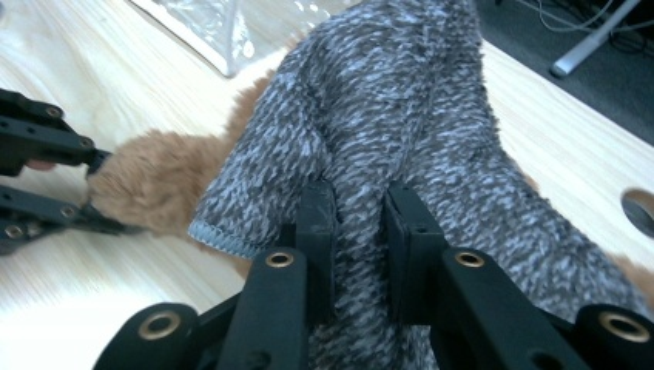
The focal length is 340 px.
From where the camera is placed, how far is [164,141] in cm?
18.0

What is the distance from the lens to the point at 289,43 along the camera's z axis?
317 mm

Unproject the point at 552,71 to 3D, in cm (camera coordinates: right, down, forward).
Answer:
(94.1, -47.0, 138.1)

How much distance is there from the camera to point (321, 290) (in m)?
0.078

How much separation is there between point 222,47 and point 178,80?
54mm

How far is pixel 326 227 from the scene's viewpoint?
0.255ft

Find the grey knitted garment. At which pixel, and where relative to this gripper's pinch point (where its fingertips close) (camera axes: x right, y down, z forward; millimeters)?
[401,100], offset (16, -34, -1)

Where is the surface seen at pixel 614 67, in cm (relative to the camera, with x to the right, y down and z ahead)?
(126.1, -51.5, 145.7)

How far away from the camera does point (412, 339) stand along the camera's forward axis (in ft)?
0.296

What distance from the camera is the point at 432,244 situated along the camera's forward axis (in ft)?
0.249

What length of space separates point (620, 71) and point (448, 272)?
1932mm

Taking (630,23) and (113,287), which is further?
(630,23)

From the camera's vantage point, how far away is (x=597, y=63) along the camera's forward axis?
145.3 cm

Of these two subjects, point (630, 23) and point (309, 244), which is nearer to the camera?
point (309, 244)

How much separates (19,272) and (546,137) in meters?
0.406

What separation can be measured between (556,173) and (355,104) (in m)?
0.257

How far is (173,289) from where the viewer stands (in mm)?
199
